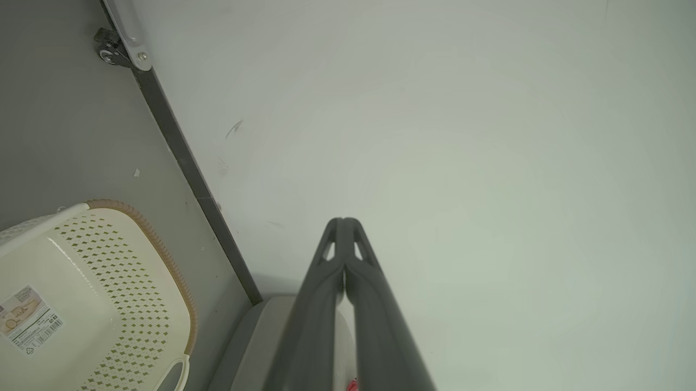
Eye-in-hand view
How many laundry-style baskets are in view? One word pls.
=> One
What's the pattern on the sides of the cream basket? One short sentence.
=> It has rows of small perforated holes.
Estimate the camera's range to the wall near (462, 136). (in centimetres) Digits only.
=> 50.5
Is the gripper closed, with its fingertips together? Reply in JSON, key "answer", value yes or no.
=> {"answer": "yes"}
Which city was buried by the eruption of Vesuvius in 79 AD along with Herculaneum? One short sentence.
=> Pompeii was buried in that eruption.
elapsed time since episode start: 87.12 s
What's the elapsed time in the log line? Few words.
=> 87.12 s
Distance of pixel (331, 91) from the lens, in centimetres? Digits only.
=> 49.3
Give me the depth of pixel (82, 222). (in centimetres) Digits only.
=> 34.8
Pixel (256, 359) or pixel (66, 274), which one's closer?
=> pixel (66, 274)
